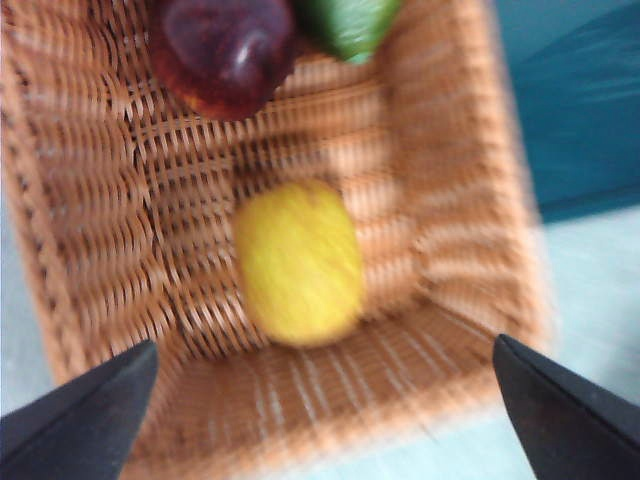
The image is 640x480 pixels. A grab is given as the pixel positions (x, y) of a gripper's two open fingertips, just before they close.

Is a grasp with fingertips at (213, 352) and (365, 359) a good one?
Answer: No

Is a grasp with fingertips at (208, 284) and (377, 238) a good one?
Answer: Yes

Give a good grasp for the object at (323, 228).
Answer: [[214, 279], [373, 241]]

